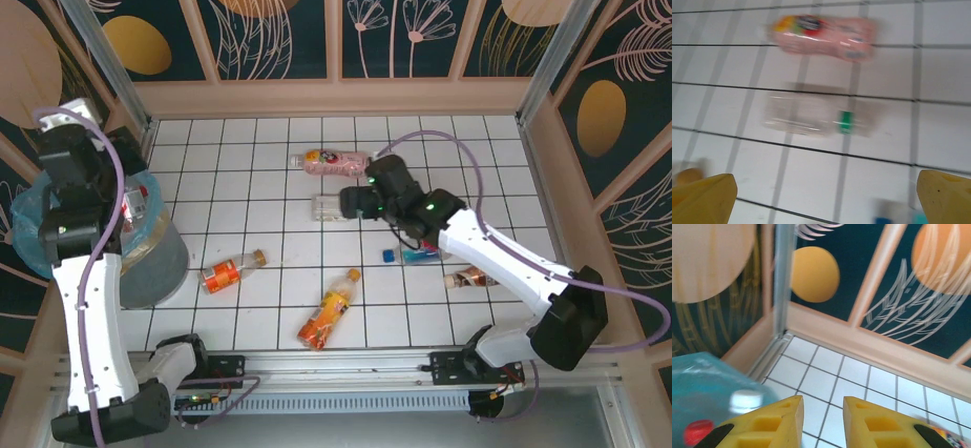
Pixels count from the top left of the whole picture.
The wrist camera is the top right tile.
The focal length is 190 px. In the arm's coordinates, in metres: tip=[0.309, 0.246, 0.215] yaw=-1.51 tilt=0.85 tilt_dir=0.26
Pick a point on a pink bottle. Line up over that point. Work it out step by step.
Pink bottle: pixel (823, 34)
Going straight down, the gripper lands at: (854, 182)
Offset right in the picture ≈ -0.027 m
Offset up in the picture ≈ 0.225 m
Picture right, in the arm's axes = (cos(yaw), sin(yaw)) = (cos(-1.51), sin(-1.51)) = (0.061, -0.998)
Picture up, in the arm's axes = (-sin(yaw), cos(yaw)) = (0.998, 0.061)
Move = offset right * picture right + offset up * picture up = -0.027 * (0.061, -0.998) + 0.225 * (0.998, 0.061) = (0.223, 0.041) m
Goal = tip + move = (0.309, 0.246) + (0.223, 0.041) = (0.532, 0.287) m
Length of the move = sqrt(0.223^2 + 0.041^2) = 0.227 m
Lined up before moving (within 0.02 m)? 0.227 >= 0.02, so no
